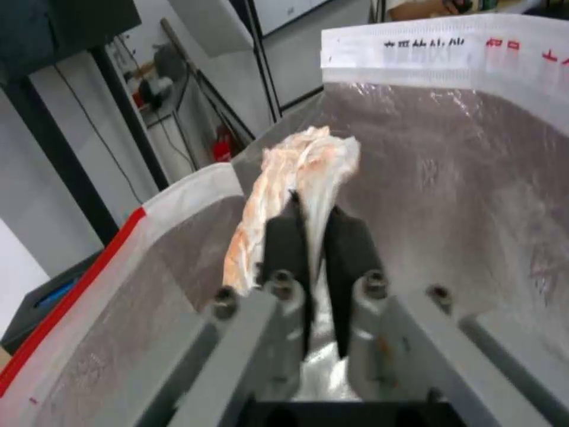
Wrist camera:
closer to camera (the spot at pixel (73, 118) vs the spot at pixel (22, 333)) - the spot at pixel (22, 333)
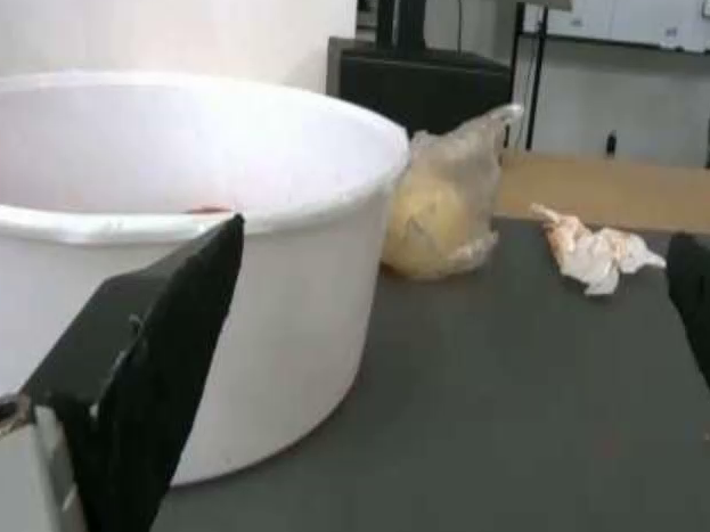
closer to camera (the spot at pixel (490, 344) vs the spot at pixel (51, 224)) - the spot at pixel (51, 224)
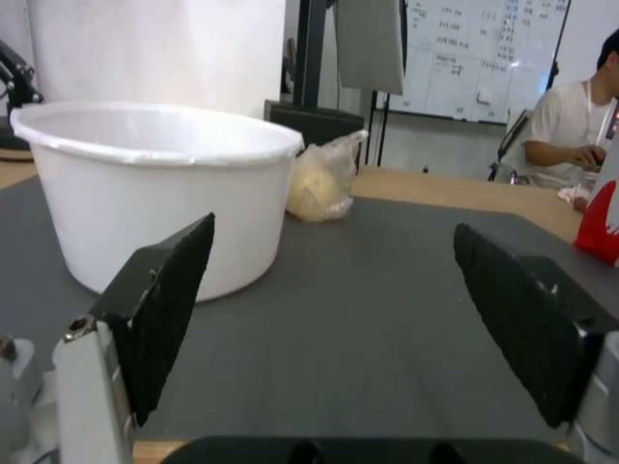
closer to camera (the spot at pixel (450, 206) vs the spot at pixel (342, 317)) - the spot at pixel (342, 317)
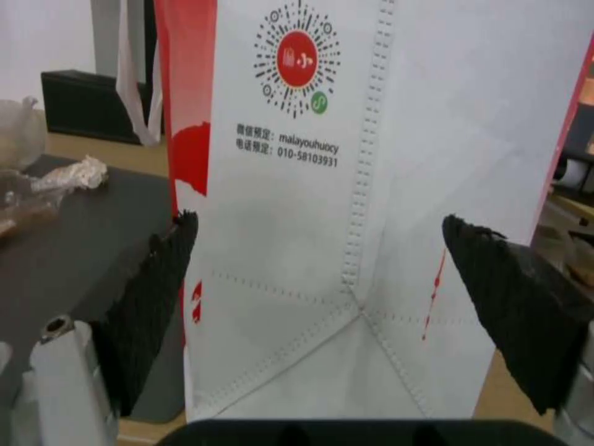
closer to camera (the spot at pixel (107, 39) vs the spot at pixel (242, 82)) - the spot at pixel (242, 82)
